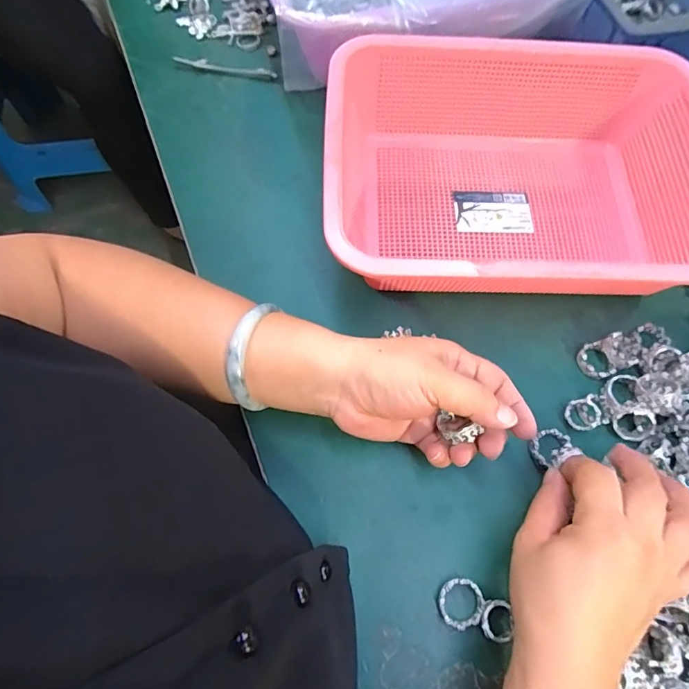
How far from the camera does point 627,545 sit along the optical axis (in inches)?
8.46

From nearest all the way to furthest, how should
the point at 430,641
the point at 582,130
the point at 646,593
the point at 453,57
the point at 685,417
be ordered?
the point at 646,593, the point at 430,641, the point at 685,417, the point at 453,57, the point at 582,130

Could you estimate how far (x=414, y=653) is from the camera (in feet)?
0.897

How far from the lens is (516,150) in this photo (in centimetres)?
41.7

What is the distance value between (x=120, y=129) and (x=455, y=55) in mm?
948

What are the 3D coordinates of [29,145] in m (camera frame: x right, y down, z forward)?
(-0.727, -0.463, 1.093)

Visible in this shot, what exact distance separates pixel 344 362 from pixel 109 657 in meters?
0.160

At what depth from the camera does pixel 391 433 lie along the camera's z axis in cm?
28.6

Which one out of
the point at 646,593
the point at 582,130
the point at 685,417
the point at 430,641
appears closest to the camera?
the point at 646,593

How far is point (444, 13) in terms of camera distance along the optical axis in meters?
0.379

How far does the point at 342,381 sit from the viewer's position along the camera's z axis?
256 millimetres

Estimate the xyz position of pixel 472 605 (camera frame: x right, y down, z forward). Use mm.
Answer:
(82, 165, 283)

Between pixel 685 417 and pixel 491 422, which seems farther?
pixel 685 417

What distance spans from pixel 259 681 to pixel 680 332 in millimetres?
387

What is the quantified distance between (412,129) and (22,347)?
1.175 ft

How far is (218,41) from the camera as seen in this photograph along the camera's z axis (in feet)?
1.550

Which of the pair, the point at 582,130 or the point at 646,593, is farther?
the point at 582,130

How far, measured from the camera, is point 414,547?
0.299m

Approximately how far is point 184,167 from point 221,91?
94mm

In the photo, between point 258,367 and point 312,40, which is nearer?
point 258,367

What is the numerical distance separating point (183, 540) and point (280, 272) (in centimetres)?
24.4

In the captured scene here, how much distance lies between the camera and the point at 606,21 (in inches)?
16.51

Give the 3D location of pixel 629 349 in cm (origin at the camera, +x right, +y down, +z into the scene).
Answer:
(22.5, 0.3, 34.4)
